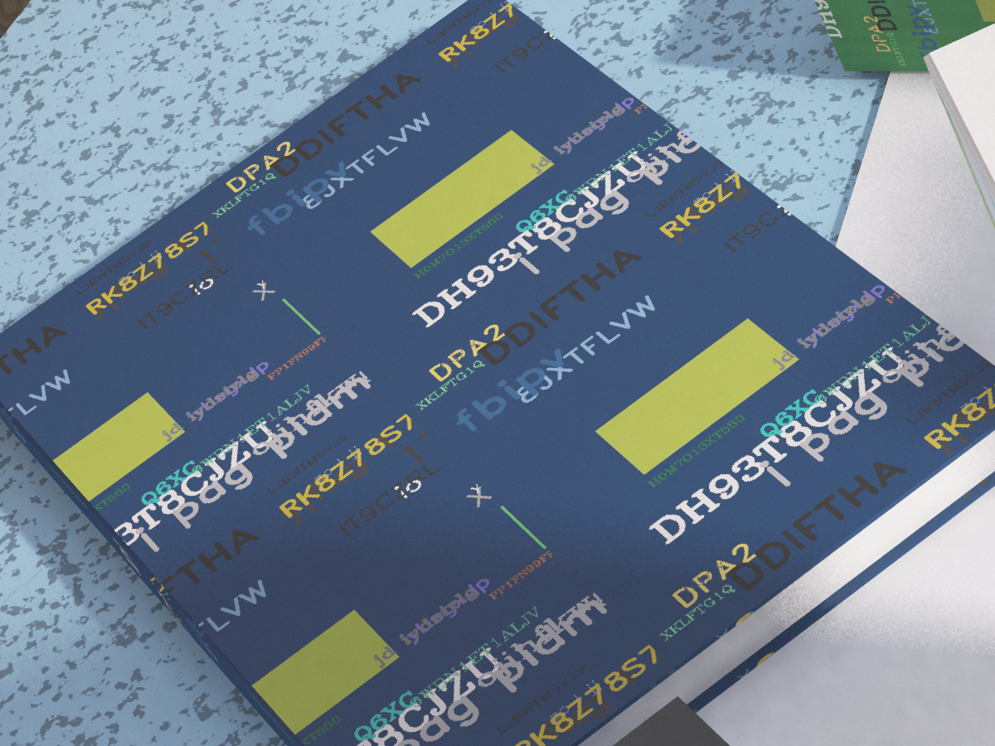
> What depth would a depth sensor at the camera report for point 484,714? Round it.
71 centimeters
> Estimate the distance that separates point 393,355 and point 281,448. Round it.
3 centimeters
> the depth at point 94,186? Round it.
89 centimeters
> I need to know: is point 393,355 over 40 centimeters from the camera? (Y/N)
Y
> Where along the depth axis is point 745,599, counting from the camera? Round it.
70 centimeters
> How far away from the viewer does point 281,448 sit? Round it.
78 centimeters
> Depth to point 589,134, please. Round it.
81 centimeters
